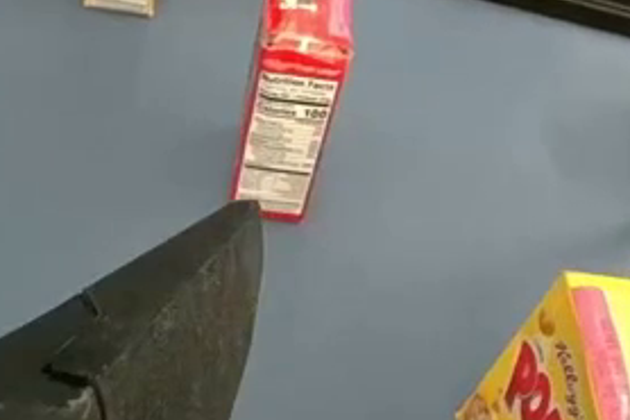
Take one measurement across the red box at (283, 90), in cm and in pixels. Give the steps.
Physical size ≈ 4.1 cm
Edge pixels: (251, 84), (337, 101)
Size in pixels = √((337 - 251)² + (101 - 84)²) = 88 px
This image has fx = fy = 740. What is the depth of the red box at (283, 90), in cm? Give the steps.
Depth = focal length · physical size / size in pixels = 740 · 4.1 / 88 = 34.5 cm
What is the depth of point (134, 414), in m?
0.064
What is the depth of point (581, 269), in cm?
45.3
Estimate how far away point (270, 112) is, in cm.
35.3
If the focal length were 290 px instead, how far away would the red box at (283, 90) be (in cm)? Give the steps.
Depth = focal length · physical size / size in pixels = 290 · 4.1 / 88 = 13.5 cm
